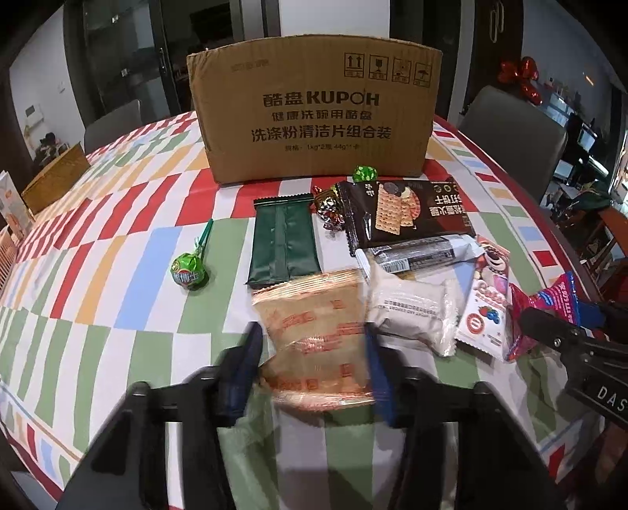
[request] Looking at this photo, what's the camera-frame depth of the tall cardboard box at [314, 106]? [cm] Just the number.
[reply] 18.1
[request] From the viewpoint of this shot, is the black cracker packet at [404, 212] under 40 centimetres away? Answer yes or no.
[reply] Yes.
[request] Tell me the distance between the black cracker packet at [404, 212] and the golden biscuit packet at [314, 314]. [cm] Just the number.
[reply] 12.1
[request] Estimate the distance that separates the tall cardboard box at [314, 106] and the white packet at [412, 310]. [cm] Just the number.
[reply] 18.5
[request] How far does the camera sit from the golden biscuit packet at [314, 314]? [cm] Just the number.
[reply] 11.0
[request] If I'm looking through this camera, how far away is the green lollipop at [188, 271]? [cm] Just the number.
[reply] 15.4
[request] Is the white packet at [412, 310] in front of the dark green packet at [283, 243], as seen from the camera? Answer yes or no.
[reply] Yes.
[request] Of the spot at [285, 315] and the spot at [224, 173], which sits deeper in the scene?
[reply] spot at [224, 173]
